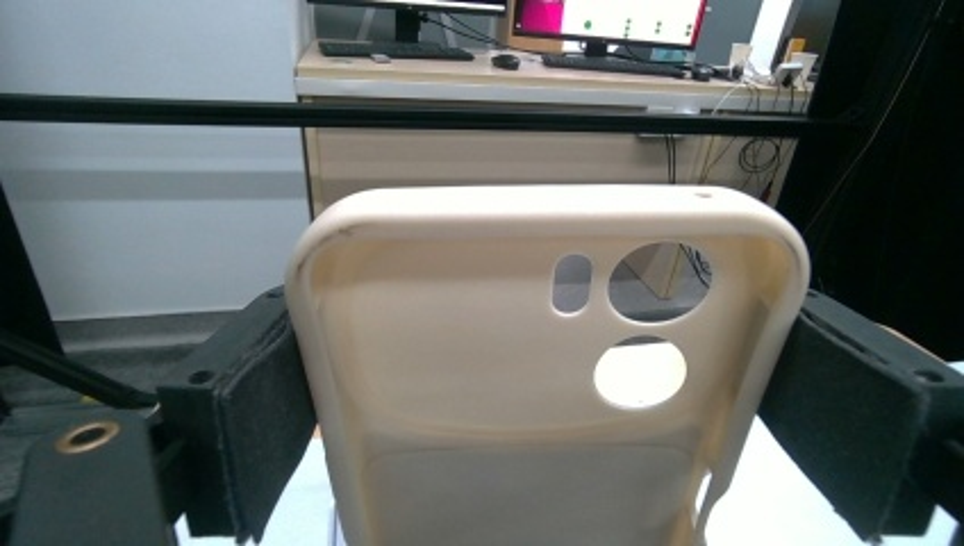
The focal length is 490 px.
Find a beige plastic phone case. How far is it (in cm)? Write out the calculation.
Pixel: (487, 451)
Edges: (305, 366), (771, 366)
Size in pixels = 771 - 305 = 466 px
Physical size ≈ 7.5 cm
Depth = focal length · physical size / size in pixels = 490 · 7.5 / 466 = 7.9 cm
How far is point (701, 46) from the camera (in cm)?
207.1
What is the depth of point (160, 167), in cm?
120.2
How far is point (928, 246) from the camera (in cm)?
127.0
